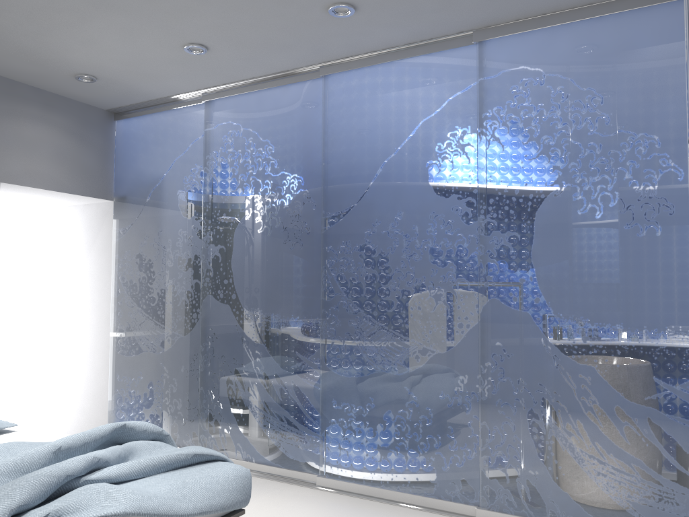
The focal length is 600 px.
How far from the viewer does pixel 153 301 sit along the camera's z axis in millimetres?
4703

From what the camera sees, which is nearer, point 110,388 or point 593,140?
point 593,140

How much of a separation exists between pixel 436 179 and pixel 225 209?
1.64 meters

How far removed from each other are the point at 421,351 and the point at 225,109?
229 centimetres

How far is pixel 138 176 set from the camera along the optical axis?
4.86m

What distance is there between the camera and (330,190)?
3874 millimetres

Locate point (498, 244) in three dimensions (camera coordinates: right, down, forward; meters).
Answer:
(0.85, -0.08, 3.28)

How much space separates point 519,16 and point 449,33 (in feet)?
1.34

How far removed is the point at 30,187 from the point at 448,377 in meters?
3.28

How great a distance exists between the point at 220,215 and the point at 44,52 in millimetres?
1519

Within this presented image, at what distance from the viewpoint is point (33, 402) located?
5.44m

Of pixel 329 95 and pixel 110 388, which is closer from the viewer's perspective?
pixel 329 95

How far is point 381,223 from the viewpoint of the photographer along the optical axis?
368 centimetres

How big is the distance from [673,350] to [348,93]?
93.4 inches

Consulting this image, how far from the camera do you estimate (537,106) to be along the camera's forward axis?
3.22 metres

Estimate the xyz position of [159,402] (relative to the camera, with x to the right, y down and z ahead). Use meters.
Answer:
(-1.43, 1.12, 4.62)

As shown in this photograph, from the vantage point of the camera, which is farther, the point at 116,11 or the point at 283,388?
the point at 283,388

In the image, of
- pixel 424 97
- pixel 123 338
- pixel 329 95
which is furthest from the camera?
pixel 123 338

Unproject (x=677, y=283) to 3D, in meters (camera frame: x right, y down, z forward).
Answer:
(1.59, 0.12, 2.84)

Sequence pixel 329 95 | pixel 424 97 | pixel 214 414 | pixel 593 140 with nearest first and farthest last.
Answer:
pixel 593 140 → pixel 424 97 → pixel 329 95 → pixel 214 414

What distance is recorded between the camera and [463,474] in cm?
334

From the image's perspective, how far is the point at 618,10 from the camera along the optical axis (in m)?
3.03

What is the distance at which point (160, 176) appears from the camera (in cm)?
474
